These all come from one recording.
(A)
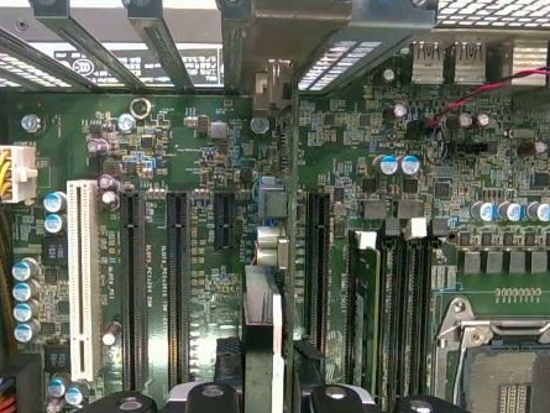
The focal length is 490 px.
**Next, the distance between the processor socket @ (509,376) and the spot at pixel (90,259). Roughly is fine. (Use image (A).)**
Close to 20 cm.

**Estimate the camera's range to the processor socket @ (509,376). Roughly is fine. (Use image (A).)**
It's roughly 23 cm from the lens.

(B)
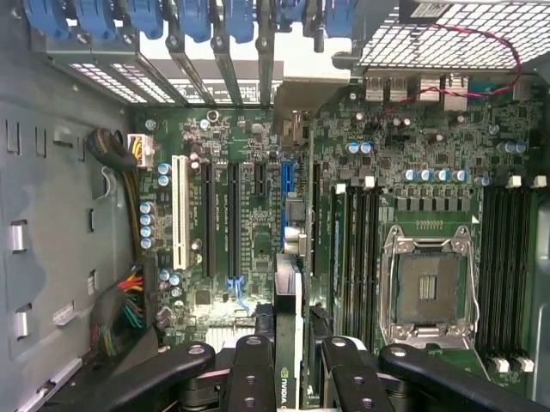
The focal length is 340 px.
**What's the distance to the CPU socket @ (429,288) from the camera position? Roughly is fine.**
I'd say 27 cm.

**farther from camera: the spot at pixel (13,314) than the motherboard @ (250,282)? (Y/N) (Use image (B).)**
N

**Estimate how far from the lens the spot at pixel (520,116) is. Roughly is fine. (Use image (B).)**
The spot at pixel (520,116) sits about 27 cm away.

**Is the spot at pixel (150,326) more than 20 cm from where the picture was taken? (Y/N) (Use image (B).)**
Y

